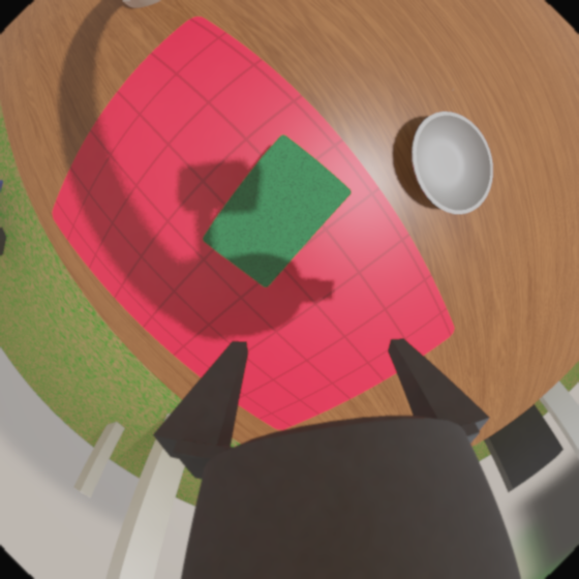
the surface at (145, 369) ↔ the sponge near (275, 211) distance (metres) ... 1.621
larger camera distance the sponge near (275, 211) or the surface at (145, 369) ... surface at (145, 369)
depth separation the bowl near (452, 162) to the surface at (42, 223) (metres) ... 0.030
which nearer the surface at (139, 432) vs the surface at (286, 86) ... surface at (286, 86)
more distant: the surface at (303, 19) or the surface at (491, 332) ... surface at (491, 332)
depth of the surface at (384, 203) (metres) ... 0.177
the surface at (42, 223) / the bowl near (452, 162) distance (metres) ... 0.465
